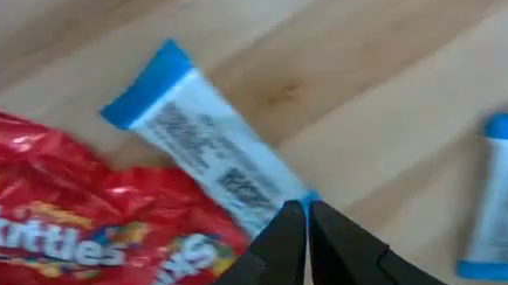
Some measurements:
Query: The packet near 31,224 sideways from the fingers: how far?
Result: Left: 3.6 in
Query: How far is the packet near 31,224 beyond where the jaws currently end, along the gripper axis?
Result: Approx. 0.5 in
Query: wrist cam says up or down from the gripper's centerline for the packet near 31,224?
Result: Down
